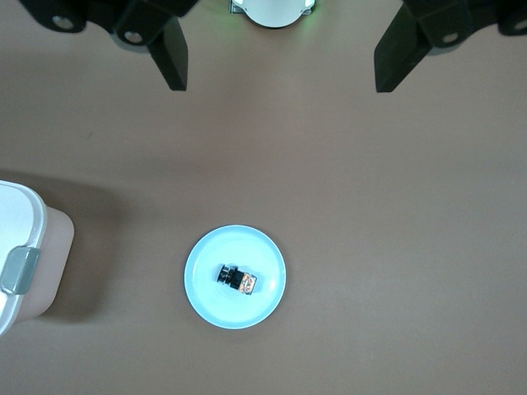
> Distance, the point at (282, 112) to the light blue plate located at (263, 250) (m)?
0.293 m.
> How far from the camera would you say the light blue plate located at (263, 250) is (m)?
0.608 m.
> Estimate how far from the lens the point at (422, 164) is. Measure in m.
0.662 m.
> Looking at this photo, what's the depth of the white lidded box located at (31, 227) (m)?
0.457 m.
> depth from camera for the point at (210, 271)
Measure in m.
0.595 m.
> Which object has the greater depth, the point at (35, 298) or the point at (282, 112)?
The point at (282, 112).
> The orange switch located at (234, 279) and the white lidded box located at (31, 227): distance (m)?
0.325 m.
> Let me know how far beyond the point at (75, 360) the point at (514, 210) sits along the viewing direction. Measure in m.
0.085 m.
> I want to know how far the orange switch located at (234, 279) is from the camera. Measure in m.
0.571 m.
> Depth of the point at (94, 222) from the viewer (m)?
0.615 m.
